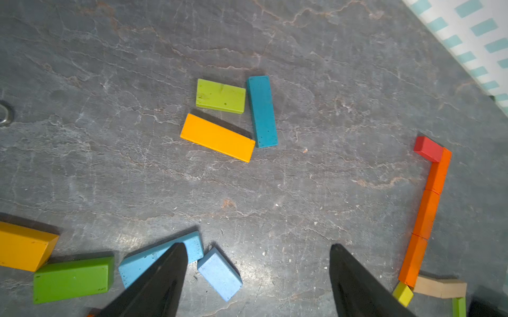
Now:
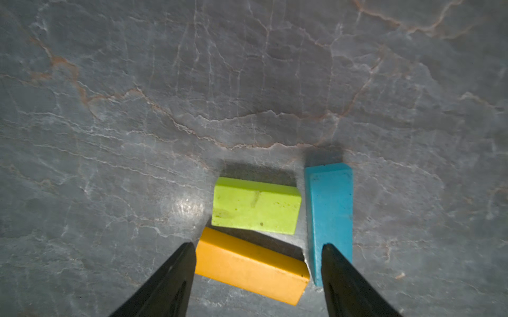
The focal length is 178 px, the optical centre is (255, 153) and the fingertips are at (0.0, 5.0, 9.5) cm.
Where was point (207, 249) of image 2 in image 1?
[192, 119]
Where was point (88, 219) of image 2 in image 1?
[102, 108]
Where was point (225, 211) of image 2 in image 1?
[204, 95]
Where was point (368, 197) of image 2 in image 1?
[280, 100]
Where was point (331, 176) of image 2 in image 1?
[259, 78]
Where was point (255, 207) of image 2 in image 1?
[221, 93]
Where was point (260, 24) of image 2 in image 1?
[218, 7]
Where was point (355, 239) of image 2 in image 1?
[278, 126]
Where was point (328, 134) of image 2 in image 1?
[256, 64]
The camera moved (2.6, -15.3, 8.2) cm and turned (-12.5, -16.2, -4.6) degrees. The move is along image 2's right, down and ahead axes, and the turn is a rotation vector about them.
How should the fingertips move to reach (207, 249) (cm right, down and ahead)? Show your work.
In image 1: (192, 119)
Lens distortion: small
Corrected for the turn = (192, 119) rotated by (12.5, 16.2, 4.6) degrees = (247, 76)
Disparity in y = 76 − 249 = -173 px
Pixels from centre = 76 − 153 = -77 px
Depth = (focal length × move down − pixels from centre × move ahead) / disparity = (178 × (-15.3) − (-77) × 8.2) / (-173) = (-2723.4 − (-631.4)) / (-173) = -2092 / (-173) = 12.1 cm
Right of the camera ≈ -3.3 cm
Down from the camera ≈ 6.1 cm
From the fingertips = (right, down, depth) − fingertips = (-3.3, 6.1, 12.1) − (0.0, 5.0, 9.5) = (-3.3, 1.1, 2.6) cm
Between the fingers? no
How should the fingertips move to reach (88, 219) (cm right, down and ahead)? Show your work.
In image 1: (102, 108)
Lens distortion: small
Corrected for the turn = (102, 108) rotated by (12.5, 16.2, 4.6) degrees = (171, 66)
Disparity in y = 66 − 219 = -153 px
Pixels from centre = 66 − 153 = -87 px
Depth = (focal length × move down − pixels from centre × move ahead) / disparity = (178 × (-15.3) − (-87) × 8.2) / (-153) = (-2723.4 − (-713.4)) / (-153) = -2010 / (-153) = 13.1 cm
Right of the camera ≈ -12.4 cm
Down from the camera ≈ 4.6 cm
From the fingertips = (right, down, depth) − fingertips = (-12.4, 4.6, 13.1) − (0.0, 5.0, 9.5) = (-12.4, -0.4, 3.6) cm
Between the fingers? no
